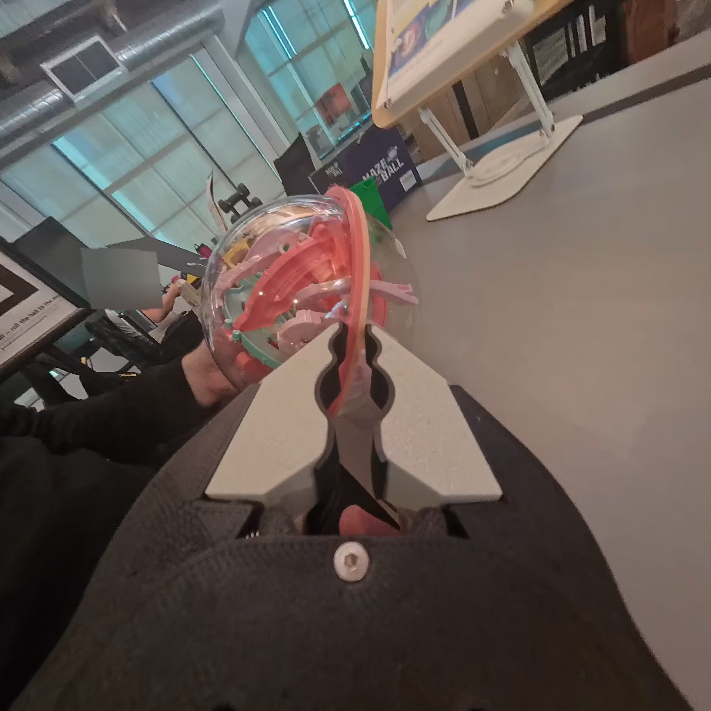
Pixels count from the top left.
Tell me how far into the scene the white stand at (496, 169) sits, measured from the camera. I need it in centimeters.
48.0 cm
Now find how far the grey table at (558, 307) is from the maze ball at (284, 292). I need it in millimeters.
212 mm
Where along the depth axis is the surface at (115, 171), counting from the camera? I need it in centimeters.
413.5 cm
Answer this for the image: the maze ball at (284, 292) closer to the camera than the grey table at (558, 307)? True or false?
True
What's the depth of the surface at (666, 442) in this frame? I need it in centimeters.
14.2 cm
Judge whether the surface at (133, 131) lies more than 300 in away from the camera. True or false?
False
